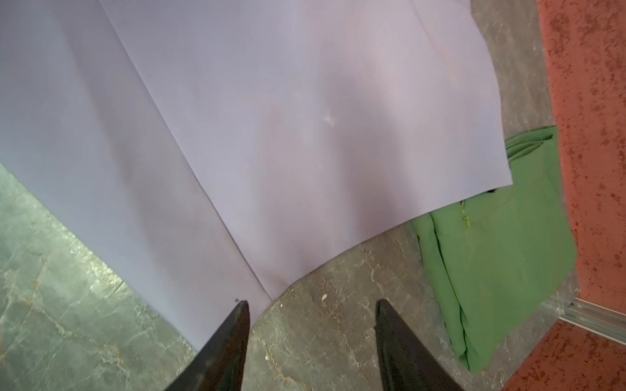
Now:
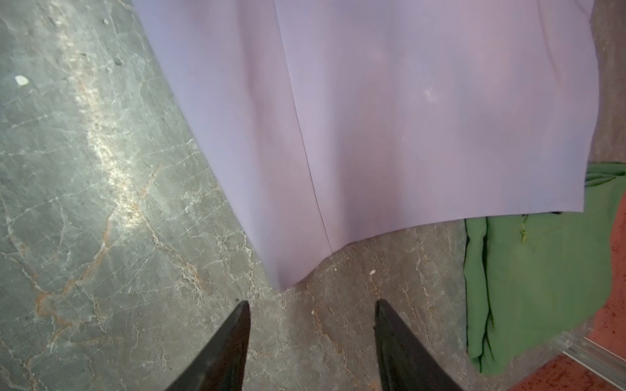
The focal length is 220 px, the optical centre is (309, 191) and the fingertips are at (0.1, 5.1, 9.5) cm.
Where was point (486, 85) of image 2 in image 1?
[384, 91]
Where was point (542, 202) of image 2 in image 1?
[471, 185]
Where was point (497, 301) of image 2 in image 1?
[461, 292]
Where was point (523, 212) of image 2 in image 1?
[459, 199]
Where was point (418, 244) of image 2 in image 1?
[366, 255]
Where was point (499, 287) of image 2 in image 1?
[459, 278]
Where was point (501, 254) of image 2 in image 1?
[451, 244]
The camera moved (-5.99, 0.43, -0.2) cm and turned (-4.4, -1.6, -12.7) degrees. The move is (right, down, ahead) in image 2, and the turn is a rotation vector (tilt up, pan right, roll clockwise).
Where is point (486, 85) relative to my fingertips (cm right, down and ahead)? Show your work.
Match in image 1: (384, 91)
Lens distortion: small
Corrected for the turn = (384, 91) rotated by (4.4, 1.6, 12.7) degrees = (417, 90)
Parallax in x = 417 − 486 = -69 px
Pixels from centre = 417 − 309 = 108 px
Depth = (focal length × move right − pixels from centre × move ahead) / parallax = (220 × (-5.99) − 108 × (-0.2)) / (-69) = (-1317.8 − (-21.6)) / (-69) = -1296.2 / (-69) = 18.8 cm
Right of the camera ≈ 15.2 cm
Down from the camera ≈ -8.4 cm
Offset = (right, down, depth) − fingertips = (15.2, -8.4, 18.8) − (0.1, 5.1, 9.5) = (15.1, -13.5, 9.3) cm
Between the fingers? no
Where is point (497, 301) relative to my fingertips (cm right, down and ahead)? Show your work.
Match in image 1: (461, 292)
Lens distortion: small
Corrected for the turn = (461, 292) rotated by (4.4, 1.6, 12.7) degrees = (441, 304)
Parallax in x = 441 − 497 = -56 px
Pixels from centre = 441 − 309 = 132 px
Depth = (focal length × move right − pixels from centre × move ahead) / parallax = (220 × (-5.99) − 132 × (-0.2)) / (-56) = (-1317.8 − (-26.4)) / (-56) = -1291.4 / (-56) = 23.1 cm
Right of the camera ≈ 19.8 cm
Down from the camera ≈ 10.8 cm
Offset = (right, down, depth) − fingertips = (19.8, 10.8, 23.1) − (0.1, 5.1, 9.5) = (19.7, 5.7, 13.6) cm
Between the fingers? no
